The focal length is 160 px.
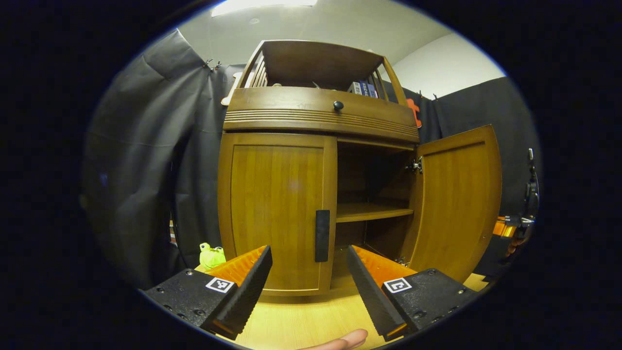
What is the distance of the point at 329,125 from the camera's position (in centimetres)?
34.7

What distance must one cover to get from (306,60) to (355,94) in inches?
17.95

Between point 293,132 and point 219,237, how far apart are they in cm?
71.1

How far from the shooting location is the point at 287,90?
0.344m

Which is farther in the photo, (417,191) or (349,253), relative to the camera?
(417,191)

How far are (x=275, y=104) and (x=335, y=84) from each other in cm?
65.1

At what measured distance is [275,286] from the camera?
319 millimetres

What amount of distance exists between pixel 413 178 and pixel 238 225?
0.505m

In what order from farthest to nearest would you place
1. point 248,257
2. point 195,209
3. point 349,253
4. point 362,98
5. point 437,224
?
1. point 195,209
2. point 362,98
3. point 437,224
4. point 349,253
5. point 248,257

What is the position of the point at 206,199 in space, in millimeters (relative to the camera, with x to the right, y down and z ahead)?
(-518, 121, 650)

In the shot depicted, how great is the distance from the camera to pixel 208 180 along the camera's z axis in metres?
0.659

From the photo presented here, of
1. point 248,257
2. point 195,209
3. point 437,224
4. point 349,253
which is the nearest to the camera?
point 248,257

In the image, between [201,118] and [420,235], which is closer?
[420,235]

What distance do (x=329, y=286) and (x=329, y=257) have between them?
12.1 cm

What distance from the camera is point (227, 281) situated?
6.5cm

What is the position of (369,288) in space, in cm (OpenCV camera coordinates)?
(3.9, 8.2, 7.1)

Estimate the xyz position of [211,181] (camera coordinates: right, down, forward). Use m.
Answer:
(-0.493, 0.021, 0.662)

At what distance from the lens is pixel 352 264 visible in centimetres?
12.1

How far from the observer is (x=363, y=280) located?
86 millimetres

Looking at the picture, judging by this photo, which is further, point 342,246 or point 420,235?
point 342,246

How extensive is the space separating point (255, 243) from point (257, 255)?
9.02 inches

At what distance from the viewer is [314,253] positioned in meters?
0.336

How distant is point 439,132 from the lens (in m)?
0.931
